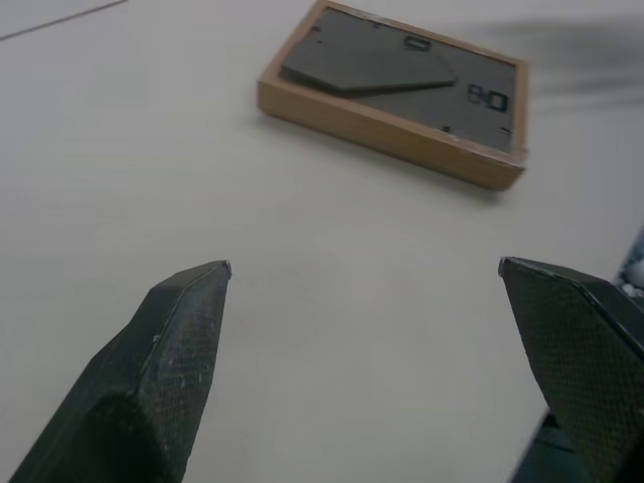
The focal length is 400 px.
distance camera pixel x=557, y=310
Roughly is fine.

~77 mm

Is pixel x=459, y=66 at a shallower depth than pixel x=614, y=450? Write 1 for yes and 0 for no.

0

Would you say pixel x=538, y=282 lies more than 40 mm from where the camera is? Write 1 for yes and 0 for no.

1

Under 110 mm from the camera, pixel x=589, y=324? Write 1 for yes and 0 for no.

1

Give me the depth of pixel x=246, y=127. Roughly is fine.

~244 mm

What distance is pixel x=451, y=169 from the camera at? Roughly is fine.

~232 mm

